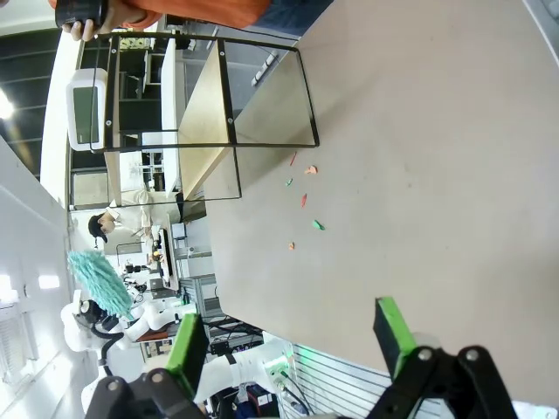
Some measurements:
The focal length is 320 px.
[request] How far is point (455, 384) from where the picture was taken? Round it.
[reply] 8 cm.
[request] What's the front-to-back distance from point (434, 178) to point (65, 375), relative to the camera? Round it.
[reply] 293 cm.
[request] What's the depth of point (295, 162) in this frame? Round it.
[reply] 60 cm.
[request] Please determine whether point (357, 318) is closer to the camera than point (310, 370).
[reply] Yes.
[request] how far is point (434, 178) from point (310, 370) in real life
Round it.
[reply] 77 cm.
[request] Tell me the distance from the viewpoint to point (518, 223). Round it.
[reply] 24 cm.
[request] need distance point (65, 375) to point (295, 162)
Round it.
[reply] 470 cm.
